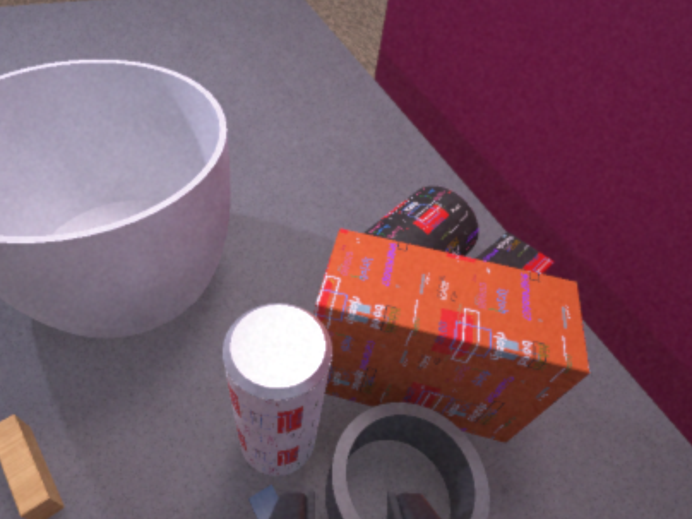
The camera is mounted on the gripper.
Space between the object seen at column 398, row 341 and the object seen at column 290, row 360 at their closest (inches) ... 0.7
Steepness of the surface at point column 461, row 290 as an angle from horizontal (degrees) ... 0
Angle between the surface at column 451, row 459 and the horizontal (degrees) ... 90
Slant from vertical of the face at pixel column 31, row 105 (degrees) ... 1
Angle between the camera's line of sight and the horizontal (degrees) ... 48
